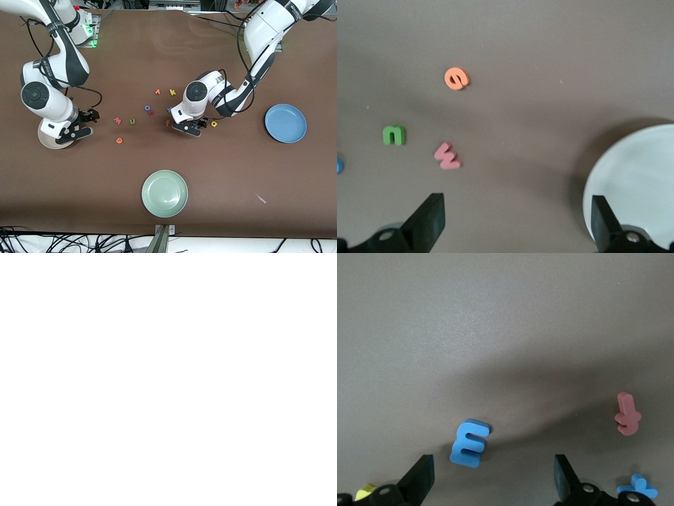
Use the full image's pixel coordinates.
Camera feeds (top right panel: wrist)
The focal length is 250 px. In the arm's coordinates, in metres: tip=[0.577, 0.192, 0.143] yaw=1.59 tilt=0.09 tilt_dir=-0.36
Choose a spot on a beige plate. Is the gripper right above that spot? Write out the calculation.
Beige plate: at (670, 180)
Spot straight below the gripper: (530, 133)
Error right in the picture ≈ 0.177 m
Error up in the picture ≈ -0.062 m
Picture right, in the arm's axes = (cos(yaw), sin(yaw)) = (cos(1.59), sin(1.59)) = (-0.019, 1.000)
Picture up, in the arm's axes = (-sin(yaw), cos(yaw)) = (-1.000, -0.019)
Move = error right × picture right + error up × picture up = 0.177 × (-0.019, 1.000) + (-0.062) × (-1.000, -0.019) = (0.059, 0.178) m
Target = tip + move = (0.577, 0.192) + (0.059, 0.178) = (0.636, 0.370) m
Distance to move = √(0.059² + 0.178²) = 0.188 m
Lined up (within 0.02 m)? 0.188 ≥ 0.02, so no
